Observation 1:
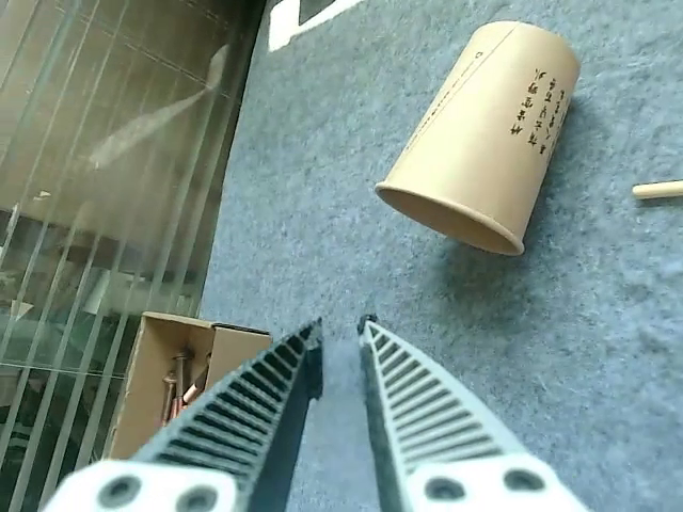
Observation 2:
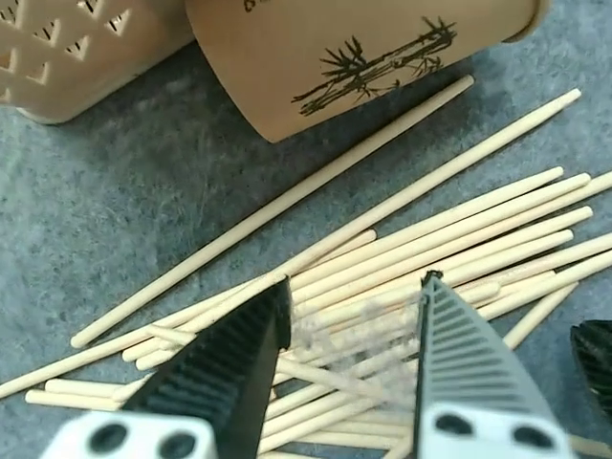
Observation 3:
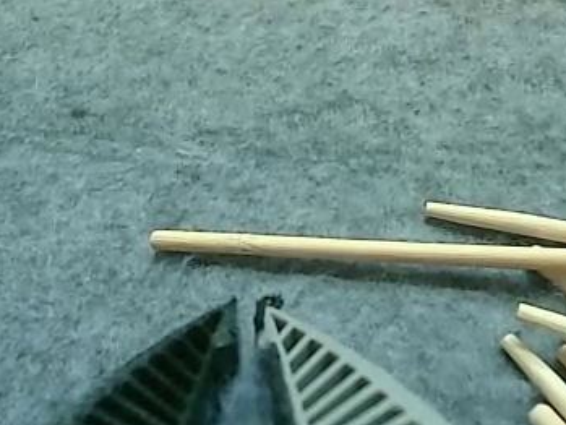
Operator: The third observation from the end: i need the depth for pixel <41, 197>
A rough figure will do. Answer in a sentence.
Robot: Its depth is about 19 in.
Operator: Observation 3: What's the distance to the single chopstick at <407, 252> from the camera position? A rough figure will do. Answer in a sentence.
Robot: The single chopstick at <407, 252> sits about 7 in away.
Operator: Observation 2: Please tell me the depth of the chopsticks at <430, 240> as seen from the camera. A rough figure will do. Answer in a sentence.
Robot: I'd say 7 in.
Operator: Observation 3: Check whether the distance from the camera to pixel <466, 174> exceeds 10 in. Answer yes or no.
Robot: No.
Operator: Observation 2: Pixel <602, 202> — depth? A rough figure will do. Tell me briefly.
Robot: Roughly 7 in from the viewpoint.
